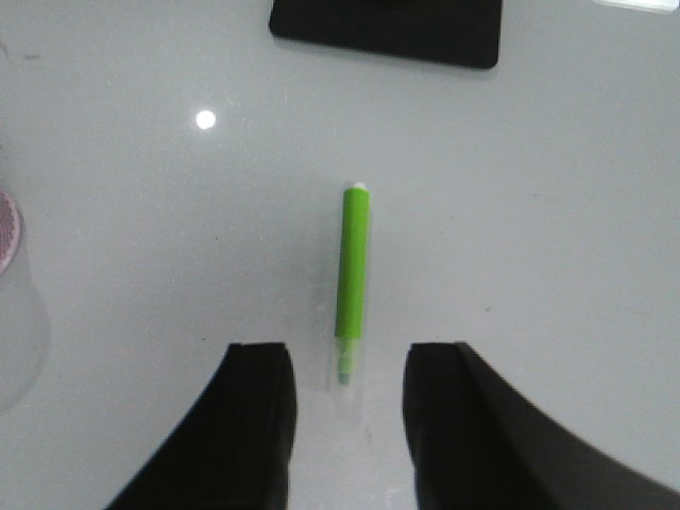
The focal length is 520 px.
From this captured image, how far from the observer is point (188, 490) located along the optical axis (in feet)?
0.232

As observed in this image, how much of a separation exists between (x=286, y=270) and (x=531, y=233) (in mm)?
158

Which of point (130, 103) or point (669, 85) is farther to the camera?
point (669, 85)

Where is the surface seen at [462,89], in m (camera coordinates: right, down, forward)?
(0.087, -0.106, 0.364)

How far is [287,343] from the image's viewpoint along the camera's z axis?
30.9cm

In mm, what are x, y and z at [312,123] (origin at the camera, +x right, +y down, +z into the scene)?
(-16, -80, 351)

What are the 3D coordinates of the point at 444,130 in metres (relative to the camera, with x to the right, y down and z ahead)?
(0.073, -0.076, 0.354)

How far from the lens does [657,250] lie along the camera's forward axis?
13.24 inches

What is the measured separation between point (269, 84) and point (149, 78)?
8.0cm

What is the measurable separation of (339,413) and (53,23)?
0.323 m

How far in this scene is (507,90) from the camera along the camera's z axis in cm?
36.5

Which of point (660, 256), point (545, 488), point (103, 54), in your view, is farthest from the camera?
point (103, 54)

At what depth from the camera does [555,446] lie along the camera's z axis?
76 mm

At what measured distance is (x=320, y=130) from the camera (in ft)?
1.147

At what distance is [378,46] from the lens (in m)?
0.369

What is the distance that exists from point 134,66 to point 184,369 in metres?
0.206

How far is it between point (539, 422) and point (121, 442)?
269mm

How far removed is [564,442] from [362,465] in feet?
0.776

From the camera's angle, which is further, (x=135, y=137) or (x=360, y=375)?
(x=135, y=137)

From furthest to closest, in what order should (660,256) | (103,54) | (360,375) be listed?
(103,54), (660,256), (360,375)

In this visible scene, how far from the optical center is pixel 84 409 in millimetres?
294

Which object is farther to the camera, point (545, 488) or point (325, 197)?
point (325, 197)

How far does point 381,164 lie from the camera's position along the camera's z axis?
0.345 metres
